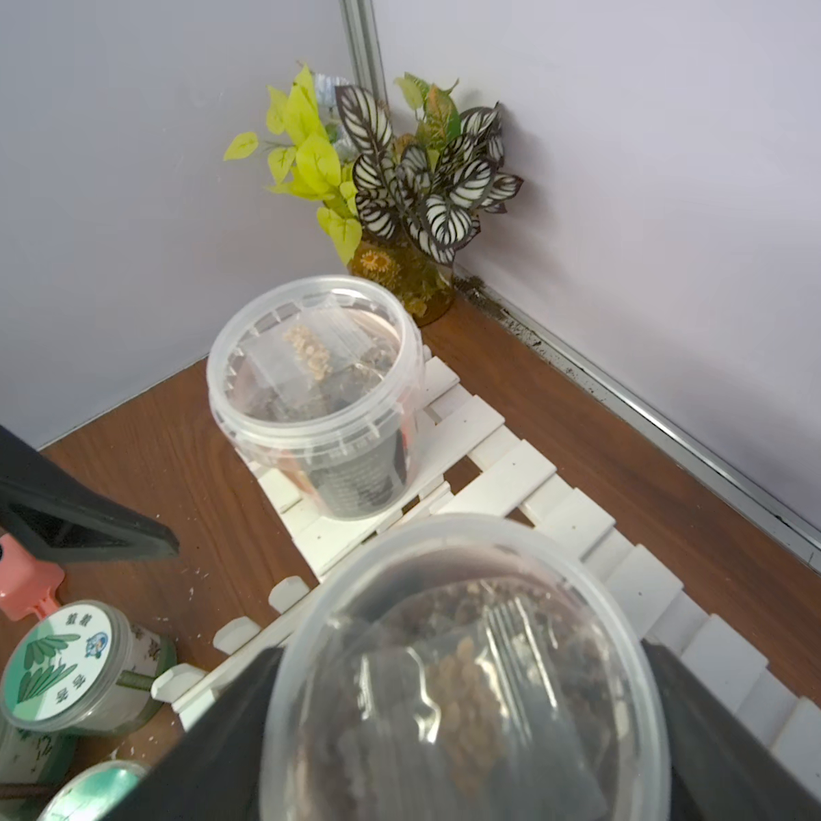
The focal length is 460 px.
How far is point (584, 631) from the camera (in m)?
0.085
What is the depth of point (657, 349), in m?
0.507
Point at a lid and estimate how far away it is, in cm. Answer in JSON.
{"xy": [467, 699], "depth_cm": 8.0}
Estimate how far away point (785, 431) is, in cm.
43.6
